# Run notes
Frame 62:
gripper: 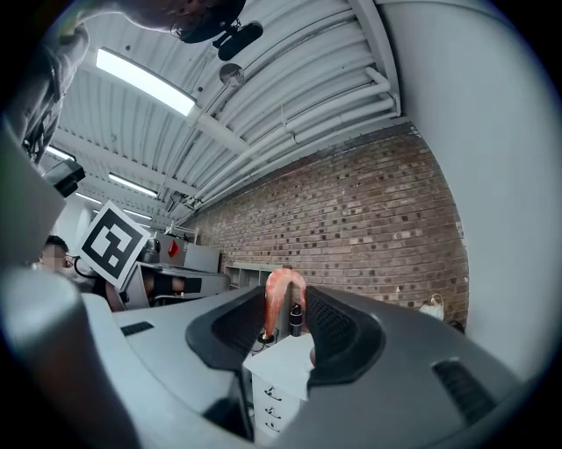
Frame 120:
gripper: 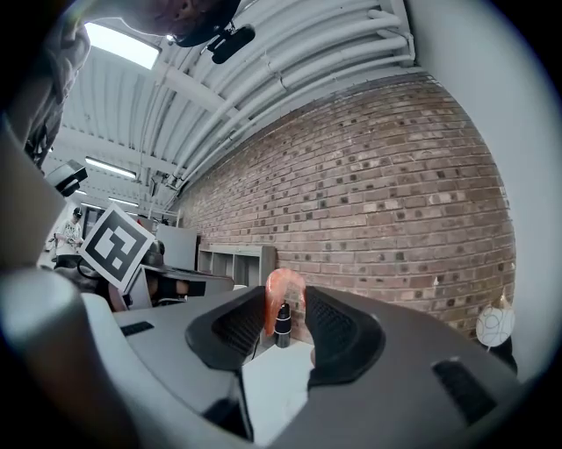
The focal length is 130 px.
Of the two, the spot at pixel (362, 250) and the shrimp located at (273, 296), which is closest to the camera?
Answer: shrimp located at (273, 296)
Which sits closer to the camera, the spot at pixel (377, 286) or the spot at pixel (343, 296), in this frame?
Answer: spot at pixel (343, 296)
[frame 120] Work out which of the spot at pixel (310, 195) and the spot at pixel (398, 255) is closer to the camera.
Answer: spot at pixel (398, 255)
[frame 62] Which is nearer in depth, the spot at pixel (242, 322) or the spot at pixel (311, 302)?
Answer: spot at pixel (242, 322)
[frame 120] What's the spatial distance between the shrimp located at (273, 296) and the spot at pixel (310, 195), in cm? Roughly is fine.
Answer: 71
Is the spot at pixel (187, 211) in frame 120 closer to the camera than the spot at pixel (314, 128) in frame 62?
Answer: No.
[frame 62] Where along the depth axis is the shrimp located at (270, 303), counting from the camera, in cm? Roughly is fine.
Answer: 10
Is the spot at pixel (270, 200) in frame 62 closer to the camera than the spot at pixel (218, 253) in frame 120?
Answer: No.
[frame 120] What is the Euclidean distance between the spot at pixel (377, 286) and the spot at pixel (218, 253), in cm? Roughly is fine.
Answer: 109
